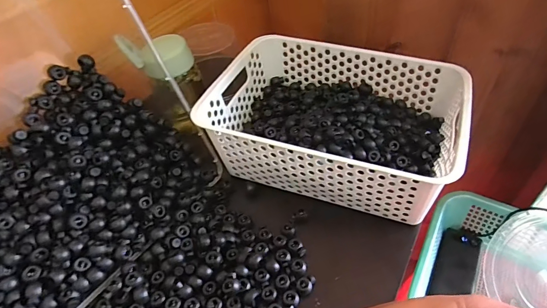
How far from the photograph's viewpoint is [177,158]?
0.459 m

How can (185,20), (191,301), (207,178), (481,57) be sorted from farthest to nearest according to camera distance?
(185,20) > (481,57) > (207,178) > (191,301)

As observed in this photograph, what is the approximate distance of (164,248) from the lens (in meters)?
0.412

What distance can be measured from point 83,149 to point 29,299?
0.157 metres

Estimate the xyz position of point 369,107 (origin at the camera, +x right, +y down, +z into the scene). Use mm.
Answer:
(135, -66, 464)

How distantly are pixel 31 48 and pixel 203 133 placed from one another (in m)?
0.236

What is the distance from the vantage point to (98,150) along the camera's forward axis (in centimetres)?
43.6

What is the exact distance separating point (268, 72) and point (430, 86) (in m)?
0.247

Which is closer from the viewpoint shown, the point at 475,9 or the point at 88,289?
the point at 88,289

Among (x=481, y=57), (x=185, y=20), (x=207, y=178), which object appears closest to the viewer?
(x=207, y=178)

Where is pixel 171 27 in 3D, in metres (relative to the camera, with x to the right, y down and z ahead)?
(-0.180, -0.232, 0.663)

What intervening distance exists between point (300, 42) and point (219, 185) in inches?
9.32

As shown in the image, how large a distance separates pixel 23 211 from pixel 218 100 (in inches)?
9.24

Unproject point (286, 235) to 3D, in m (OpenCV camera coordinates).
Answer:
(0.019, 0.097, 0.418)

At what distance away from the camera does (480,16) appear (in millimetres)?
480

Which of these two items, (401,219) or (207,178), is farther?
(207,178)

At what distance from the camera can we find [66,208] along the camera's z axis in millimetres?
419

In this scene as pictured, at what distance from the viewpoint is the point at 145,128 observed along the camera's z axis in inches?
17.70

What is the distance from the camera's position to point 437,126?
464mm

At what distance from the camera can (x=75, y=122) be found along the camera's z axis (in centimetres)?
43.8

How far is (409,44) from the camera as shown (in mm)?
544

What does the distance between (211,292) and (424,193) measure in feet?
0.813
